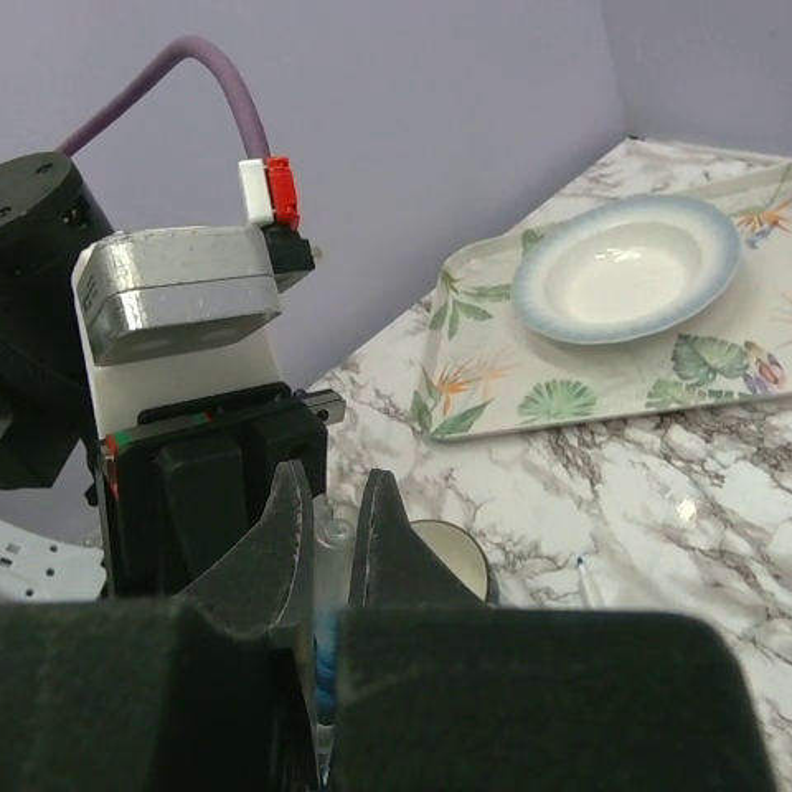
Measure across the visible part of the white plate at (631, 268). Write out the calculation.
Real size ≈ 20.4 cm
Edge pixels: (516, 307), (736, 233)
Size in the image = √((736 - 516)² + (307 - 233)²) = 232 px
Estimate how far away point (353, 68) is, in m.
0.67
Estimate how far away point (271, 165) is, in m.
0.17
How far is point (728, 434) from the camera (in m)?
0.50
